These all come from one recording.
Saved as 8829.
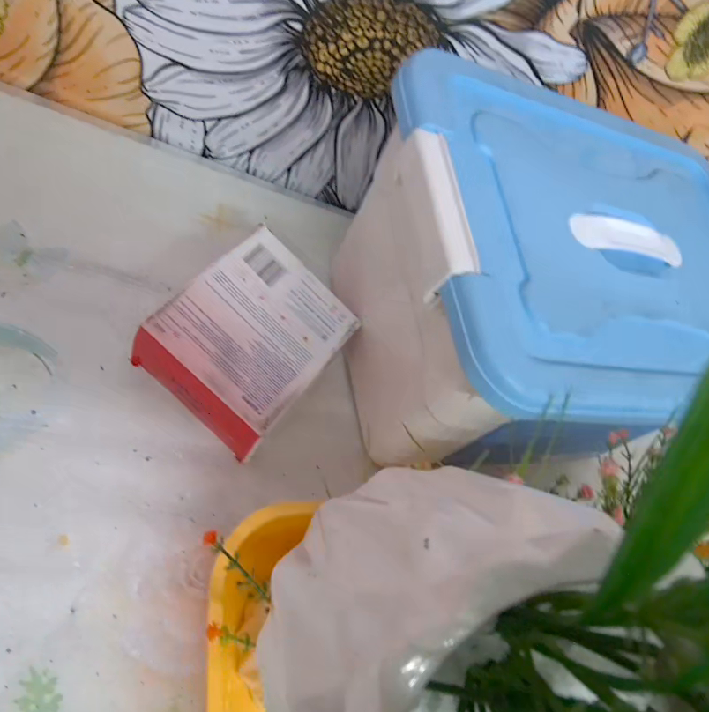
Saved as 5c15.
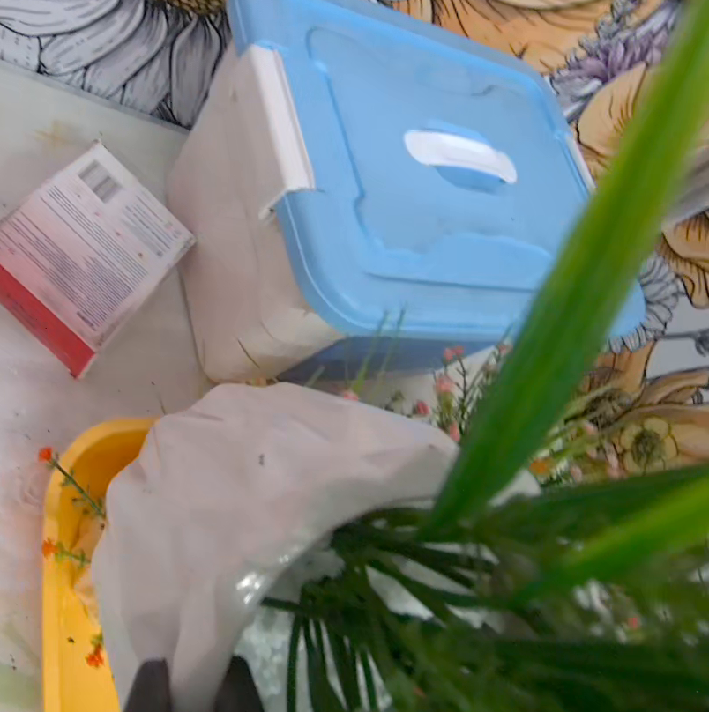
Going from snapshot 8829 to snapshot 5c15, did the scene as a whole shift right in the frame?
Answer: no
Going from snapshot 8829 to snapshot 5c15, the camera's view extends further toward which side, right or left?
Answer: right
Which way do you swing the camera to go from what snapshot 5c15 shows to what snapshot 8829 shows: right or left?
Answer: left
